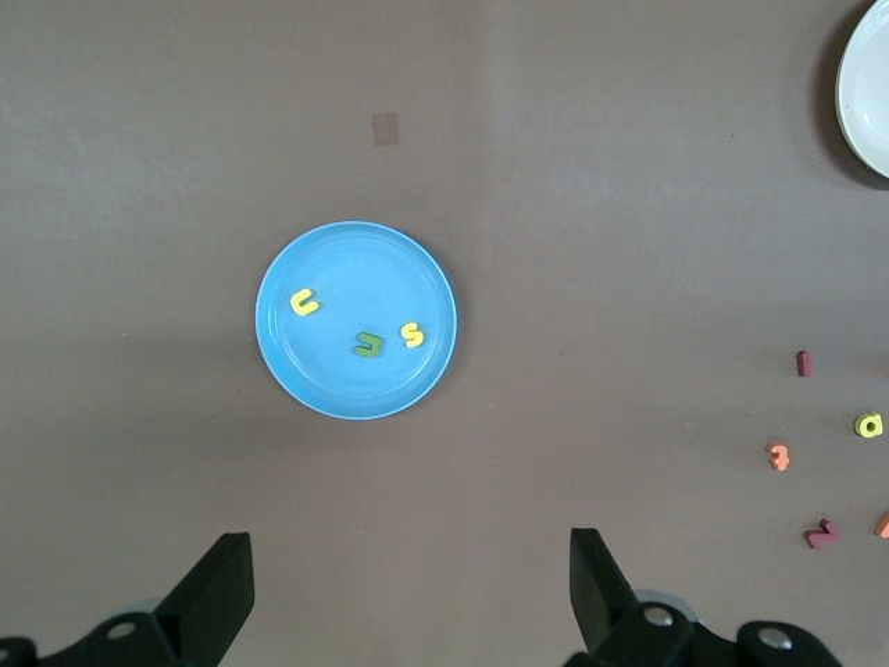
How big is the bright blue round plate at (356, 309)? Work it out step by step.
Actual span ~ 19.8 cm
Edge pixels: (256, 320), (456, 320)
Span in pixels = 456 - 256 = 200 px
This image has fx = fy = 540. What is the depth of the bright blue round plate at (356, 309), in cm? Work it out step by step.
Depth = focal length * actual span / span in pixels = 540 * 19.8 / 200 = 53.5 cm
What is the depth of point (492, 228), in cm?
54.4
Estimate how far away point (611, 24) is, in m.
0.512
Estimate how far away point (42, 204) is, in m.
0.527
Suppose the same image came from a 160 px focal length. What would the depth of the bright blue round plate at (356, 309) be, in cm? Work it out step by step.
Depth = focal length * actual span / span in pixels = 160 * 19.8 / 200 = 15.8 cm
